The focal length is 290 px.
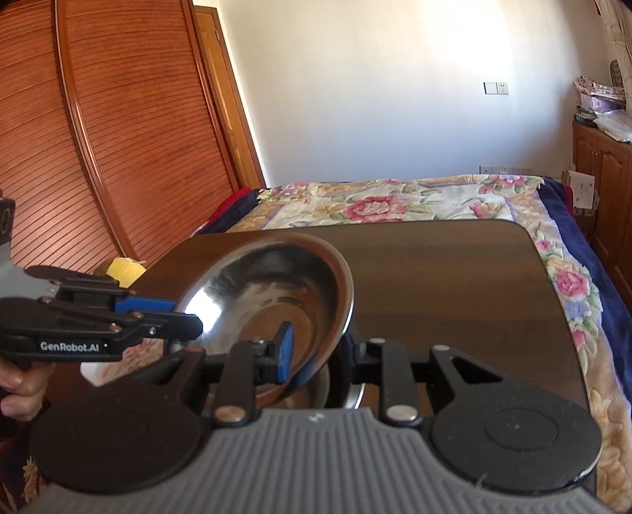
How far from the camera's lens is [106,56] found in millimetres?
658

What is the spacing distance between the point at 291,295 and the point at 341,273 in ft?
0.16

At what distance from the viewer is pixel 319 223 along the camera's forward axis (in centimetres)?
112.3

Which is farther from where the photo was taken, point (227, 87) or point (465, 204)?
point (227, 87)

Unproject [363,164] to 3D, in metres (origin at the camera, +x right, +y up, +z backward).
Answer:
(0.333, 0.700, -2.053)

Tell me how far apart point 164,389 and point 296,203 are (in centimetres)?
131.8

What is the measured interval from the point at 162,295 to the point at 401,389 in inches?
17.50

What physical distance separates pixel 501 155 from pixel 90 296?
2.13 m

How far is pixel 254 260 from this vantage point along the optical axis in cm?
19.5

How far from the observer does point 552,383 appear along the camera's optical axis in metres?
0.16

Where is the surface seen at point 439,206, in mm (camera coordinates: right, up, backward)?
(462, 204, -1041)

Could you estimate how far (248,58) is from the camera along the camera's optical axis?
186.3cm

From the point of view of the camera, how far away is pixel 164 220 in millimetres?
1045

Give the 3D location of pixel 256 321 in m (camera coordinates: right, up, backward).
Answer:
(-0.041, -0.040, -0.188)

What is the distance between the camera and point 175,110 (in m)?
1.02

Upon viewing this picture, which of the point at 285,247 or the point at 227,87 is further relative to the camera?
the point at 227,87

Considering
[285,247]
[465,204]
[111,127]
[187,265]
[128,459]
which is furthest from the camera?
[465,204]

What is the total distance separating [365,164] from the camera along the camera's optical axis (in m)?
2.05

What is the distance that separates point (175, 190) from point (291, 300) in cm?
110.5

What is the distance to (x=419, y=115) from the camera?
5.564 feet

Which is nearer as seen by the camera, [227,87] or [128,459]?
[128,459]

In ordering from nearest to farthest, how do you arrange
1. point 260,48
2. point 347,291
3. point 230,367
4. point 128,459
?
1. point 128,459
2. point 230,367
3. point 347,291
4. point 260,48

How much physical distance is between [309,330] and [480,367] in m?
0.10
